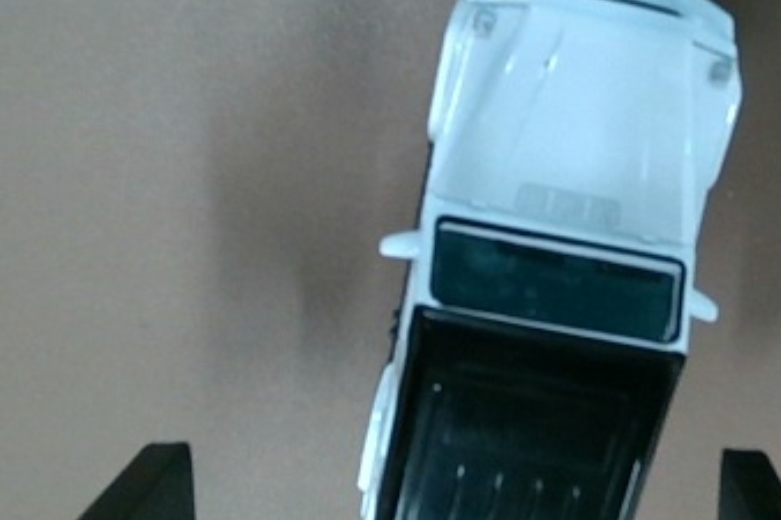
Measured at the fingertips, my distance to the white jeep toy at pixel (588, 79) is 76 mm.
